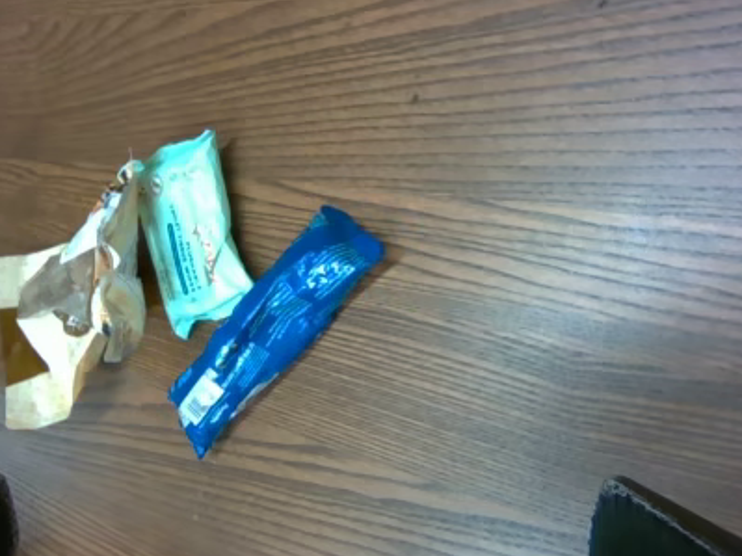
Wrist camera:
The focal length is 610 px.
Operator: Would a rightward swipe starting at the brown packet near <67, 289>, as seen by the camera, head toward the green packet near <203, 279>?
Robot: yes
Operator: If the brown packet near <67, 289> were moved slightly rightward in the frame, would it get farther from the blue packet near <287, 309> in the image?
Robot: no
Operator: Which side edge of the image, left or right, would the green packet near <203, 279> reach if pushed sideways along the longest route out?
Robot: right
